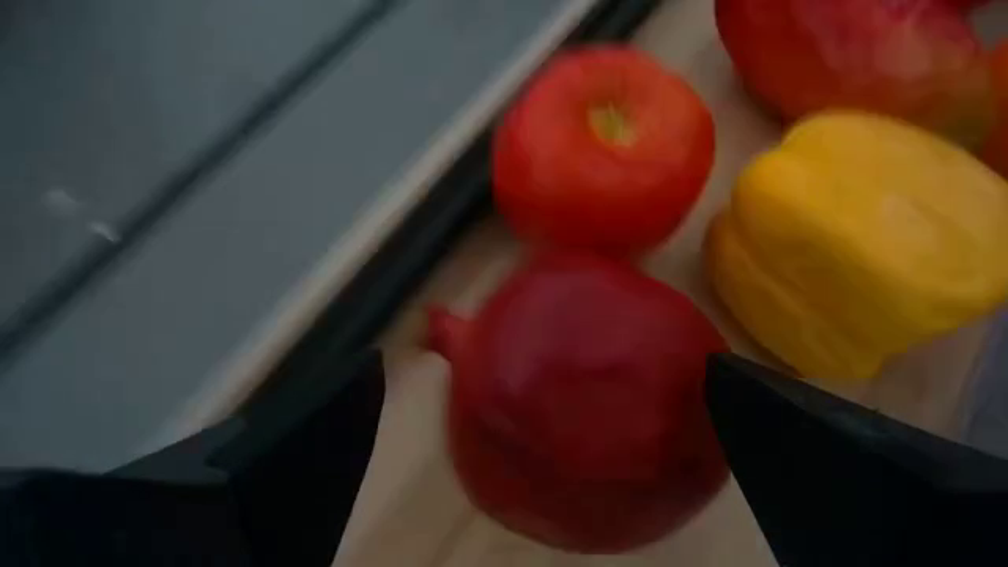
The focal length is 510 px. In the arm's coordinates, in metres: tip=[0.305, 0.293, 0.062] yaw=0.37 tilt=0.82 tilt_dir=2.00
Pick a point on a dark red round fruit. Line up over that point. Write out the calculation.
Dark red round fruit: at (588, 400)
Where the gripper would land: (555, 377)
Offset right in the picture ≈ 0.007 m
Offset up in the picture ≈ -0.005 m
Picture right, in the arm's axes = (cos(yaw), sin(yaw)) = (cos(0.37), sin(0.37)) = (0.932, 0.362)
Picture up, in the arm's axes = (-sin(yaw), cos(yaw)) = (-0.362, 0.932)
Move = offset right * picture right + offset up * picture up = 0.007 * (0.932, 0.362) + (-0.005) * (-0.362, 0.932) = (0.008, -0.002) m
Target = tip + move = (0.305, 0.293) + (0.008, -0.002) = (0.313, 0.291) m
Distance to move = sqrt(0.008^2 + (-0.002)^2) = 0.008 m
Lined up already (within 0.02 m)? 0.008 < 0.02, so yes
